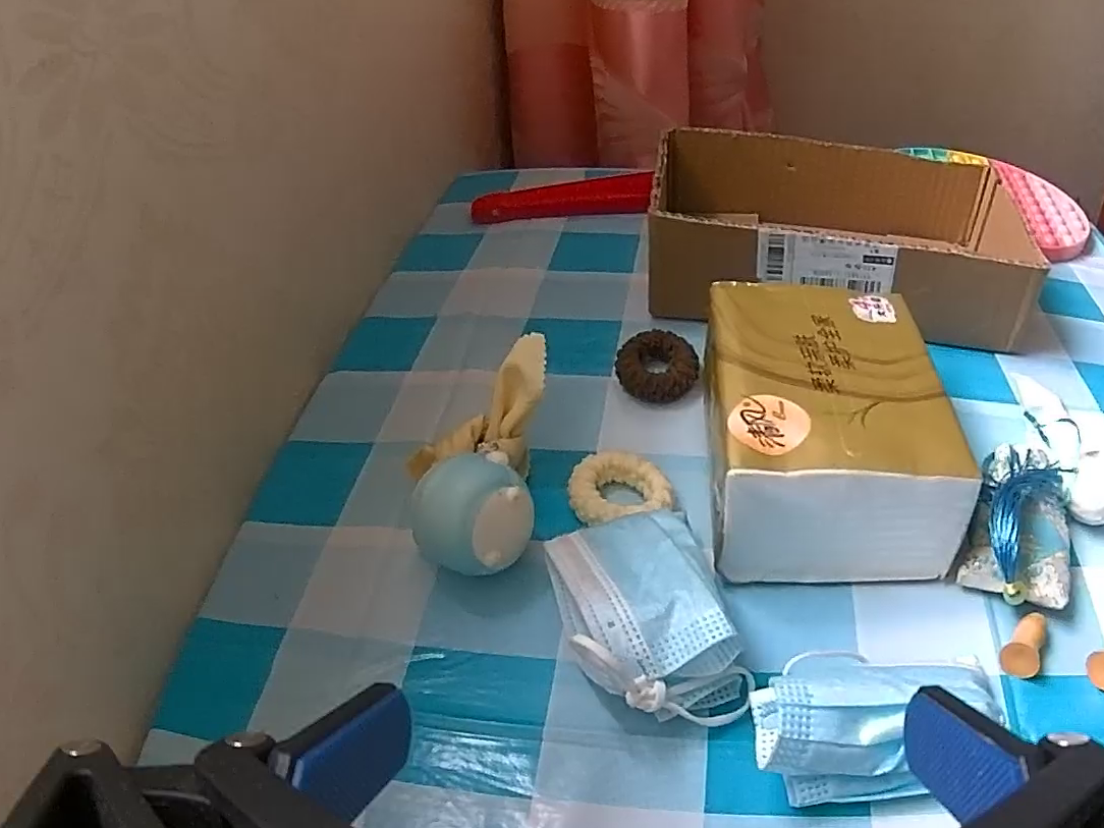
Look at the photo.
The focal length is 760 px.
The round blue toy measures 47 mm across.
For the cream hair scrunchie @ 602,468 versus the round blue toy, closer to the camera is the round blue toy.
The depth at the brown cardboard box @ 731,198 is 491 mm.
